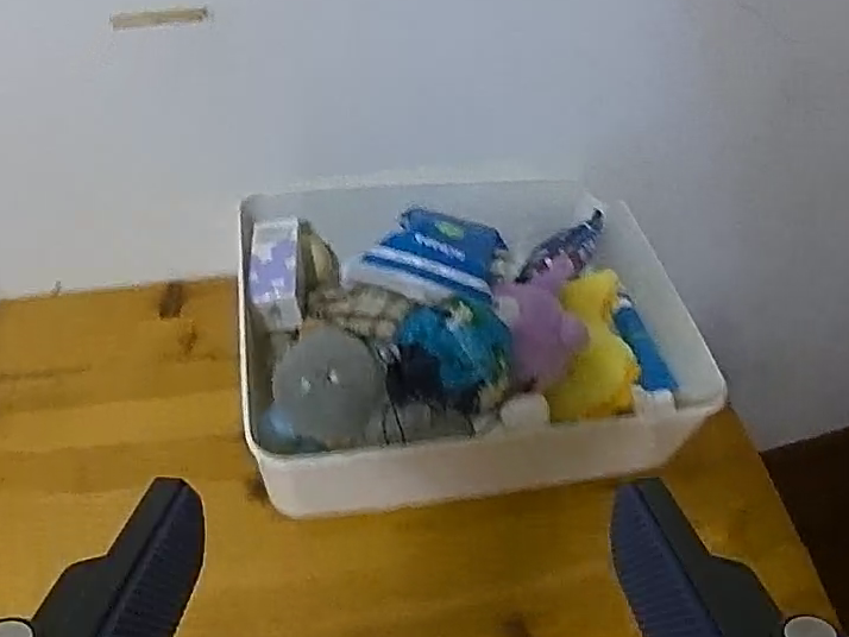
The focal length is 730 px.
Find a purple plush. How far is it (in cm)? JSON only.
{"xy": [545, 319], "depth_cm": 40.7}
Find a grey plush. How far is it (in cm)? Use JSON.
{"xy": [325, 384], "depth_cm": 37.5}
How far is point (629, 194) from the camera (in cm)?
55.3
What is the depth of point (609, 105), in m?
0.485
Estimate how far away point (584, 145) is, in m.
0.508
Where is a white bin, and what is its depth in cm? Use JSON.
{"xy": [495, 465], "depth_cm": 38.8}
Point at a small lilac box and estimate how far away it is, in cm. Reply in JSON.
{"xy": [271, 269], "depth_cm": 42.8}
